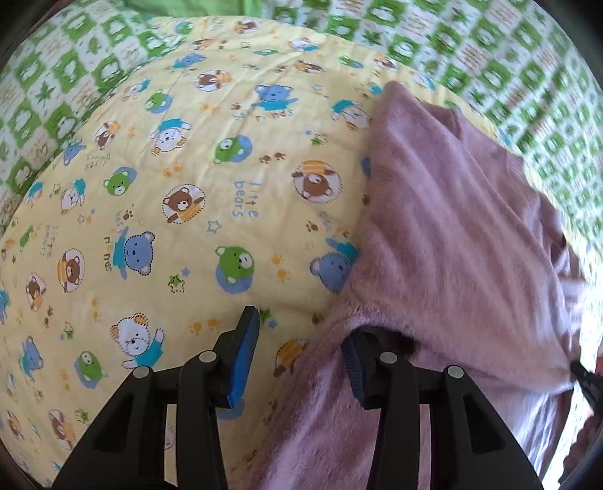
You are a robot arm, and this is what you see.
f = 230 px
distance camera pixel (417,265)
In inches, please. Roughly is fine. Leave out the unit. 5
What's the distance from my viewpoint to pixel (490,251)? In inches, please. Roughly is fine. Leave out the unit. 5
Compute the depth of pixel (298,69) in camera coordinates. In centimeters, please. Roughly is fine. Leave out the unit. 18
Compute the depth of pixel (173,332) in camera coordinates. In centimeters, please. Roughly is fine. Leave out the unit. 12
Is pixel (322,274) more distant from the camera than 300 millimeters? no
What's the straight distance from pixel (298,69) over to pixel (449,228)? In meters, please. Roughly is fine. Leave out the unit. 0.20
